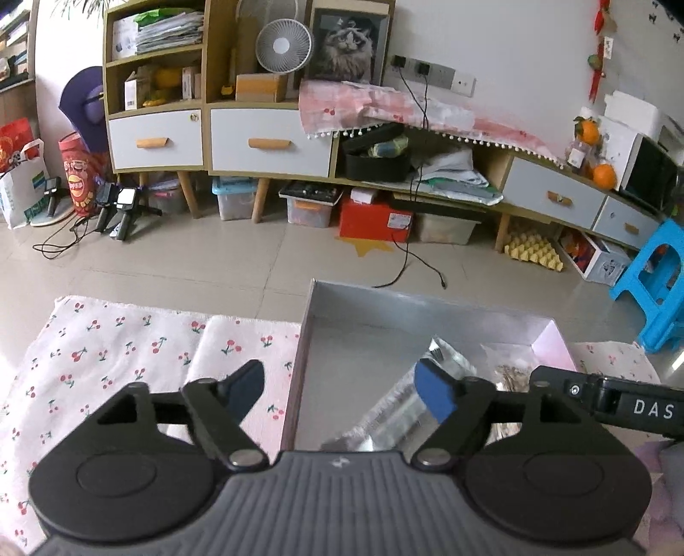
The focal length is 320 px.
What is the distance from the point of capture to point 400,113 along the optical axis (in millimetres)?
775

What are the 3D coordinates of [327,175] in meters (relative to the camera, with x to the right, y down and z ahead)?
(-0.036, -0.341, 0.897)

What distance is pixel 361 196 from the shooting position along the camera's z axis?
960 millimetres

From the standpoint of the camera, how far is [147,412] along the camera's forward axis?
0.070 m

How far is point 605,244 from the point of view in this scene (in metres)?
0.977

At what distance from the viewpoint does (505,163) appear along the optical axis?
849mm

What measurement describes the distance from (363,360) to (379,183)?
2.439ft

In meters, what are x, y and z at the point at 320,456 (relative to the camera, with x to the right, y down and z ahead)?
(-0.004, 0.035, 0.061)

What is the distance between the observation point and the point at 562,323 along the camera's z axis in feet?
2.785

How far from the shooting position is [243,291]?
2.636 ft

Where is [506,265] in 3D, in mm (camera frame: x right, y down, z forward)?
(600, -91, 1032)

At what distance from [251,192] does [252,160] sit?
140 mm

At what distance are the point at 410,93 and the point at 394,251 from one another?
50.7 cm

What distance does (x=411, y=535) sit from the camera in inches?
1.52

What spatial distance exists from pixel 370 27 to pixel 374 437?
1128mm

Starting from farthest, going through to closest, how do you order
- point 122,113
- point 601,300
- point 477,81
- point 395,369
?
point 601,300 > point 477,81 > point 122,113 > point 395,369

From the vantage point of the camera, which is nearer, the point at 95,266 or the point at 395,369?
the point at 395,369

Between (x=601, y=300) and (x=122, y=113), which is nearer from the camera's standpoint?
(x=122, y=113)

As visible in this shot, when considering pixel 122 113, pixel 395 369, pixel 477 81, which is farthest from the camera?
pixel 477 81

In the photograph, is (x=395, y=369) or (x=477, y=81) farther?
(x=477, y=81)

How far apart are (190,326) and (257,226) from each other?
31.84 inches

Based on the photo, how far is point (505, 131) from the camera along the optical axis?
2.660 ft

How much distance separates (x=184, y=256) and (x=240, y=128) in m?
0.411
